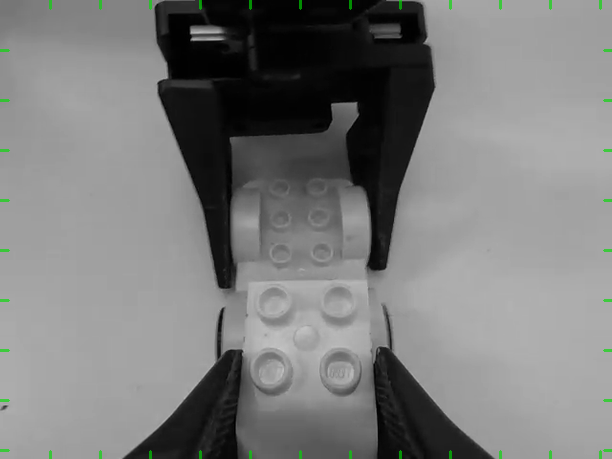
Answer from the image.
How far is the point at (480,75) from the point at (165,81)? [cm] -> 20.5 cm
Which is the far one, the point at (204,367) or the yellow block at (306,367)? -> the point at (204,367)
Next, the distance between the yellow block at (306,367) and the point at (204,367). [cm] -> 7.4 cm
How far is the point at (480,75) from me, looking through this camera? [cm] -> 24.3 cm
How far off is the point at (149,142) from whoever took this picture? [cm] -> 20.6 cm
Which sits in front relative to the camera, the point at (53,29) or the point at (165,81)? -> the point at (165,81)
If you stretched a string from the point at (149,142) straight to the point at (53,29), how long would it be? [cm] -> 13.5 cm
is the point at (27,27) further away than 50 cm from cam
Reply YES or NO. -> NO
